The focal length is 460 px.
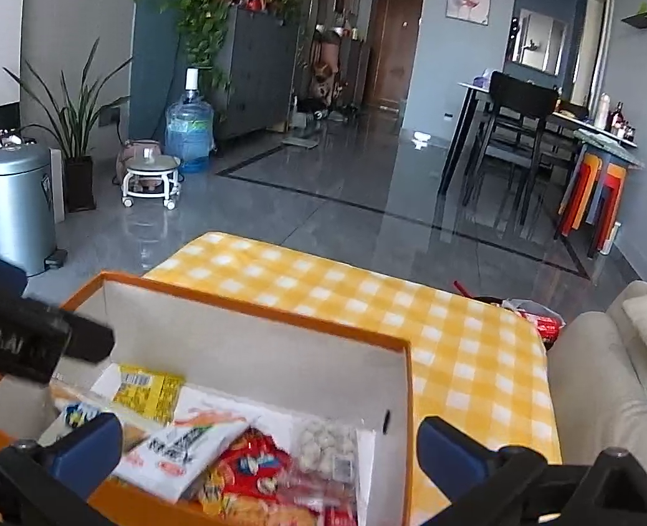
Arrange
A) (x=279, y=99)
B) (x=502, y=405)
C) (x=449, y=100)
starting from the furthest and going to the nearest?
(x=449, y=100), (x=279, y=99), (x=502, y=405)

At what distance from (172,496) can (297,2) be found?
3896mm

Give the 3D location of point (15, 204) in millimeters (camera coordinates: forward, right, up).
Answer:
(1185, -914, 199)

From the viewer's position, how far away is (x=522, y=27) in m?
4.20

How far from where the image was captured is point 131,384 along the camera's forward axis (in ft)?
1.36

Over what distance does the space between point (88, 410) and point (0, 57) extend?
5.754 ft

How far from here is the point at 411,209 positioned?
2.56m

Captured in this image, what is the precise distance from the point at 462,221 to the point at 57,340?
2.59m

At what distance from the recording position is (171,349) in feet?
1.42

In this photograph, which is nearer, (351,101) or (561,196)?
(561,196)

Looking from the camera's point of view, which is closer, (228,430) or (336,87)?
(228,430)

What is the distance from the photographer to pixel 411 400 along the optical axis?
0.33 meters

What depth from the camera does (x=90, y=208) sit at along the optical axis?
1.83m

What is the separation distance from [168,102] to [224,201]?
0.92 metres

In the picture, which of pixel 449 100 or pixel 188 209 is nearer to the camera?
pixel 188 209

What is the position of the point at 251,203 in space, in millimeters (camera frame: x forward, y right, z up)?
(2197, -337, 286)

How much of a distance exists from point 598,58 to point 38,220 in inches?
169.64

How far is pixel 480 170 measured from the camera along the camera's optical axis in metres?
2.78

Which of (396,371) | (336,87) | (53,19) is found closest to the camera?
(396,371)

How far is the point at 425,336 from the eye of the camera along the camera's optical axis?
0.62 metres

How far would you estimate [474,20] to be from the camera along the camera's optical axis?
4095 millimetres

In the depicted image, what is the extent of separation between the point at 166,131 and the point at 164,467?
7.761 feet

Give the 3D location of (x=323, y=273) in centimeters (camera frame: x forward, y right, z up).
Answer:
(73.0, 0.0, -1.6)
